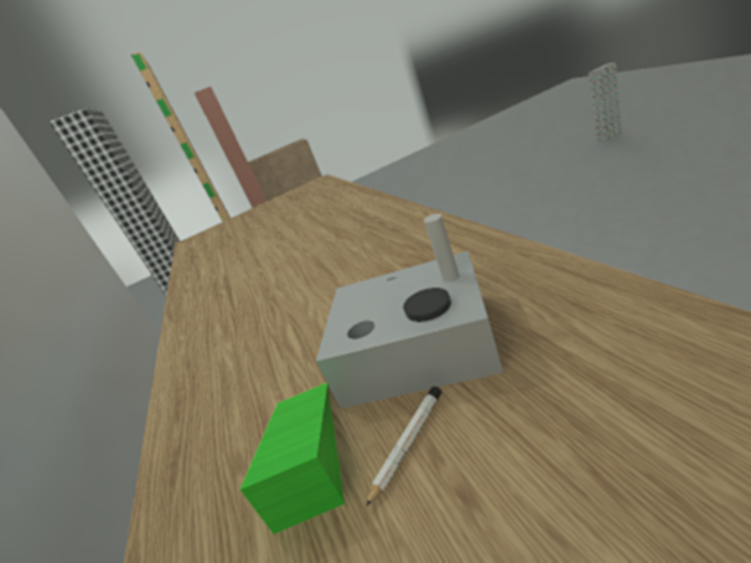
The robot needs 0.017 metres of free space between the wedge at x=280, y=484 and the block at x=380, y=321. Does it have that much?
Nope
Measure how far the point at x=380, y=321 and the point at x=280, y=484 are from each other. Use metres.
0.169 metres
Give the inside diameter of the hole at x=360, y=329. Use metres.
0.029 metres
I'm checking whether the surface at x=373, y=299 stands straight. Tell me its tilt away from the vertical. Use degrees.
90 deg
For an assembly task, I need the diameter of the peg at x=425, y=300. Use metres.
0.046 metres
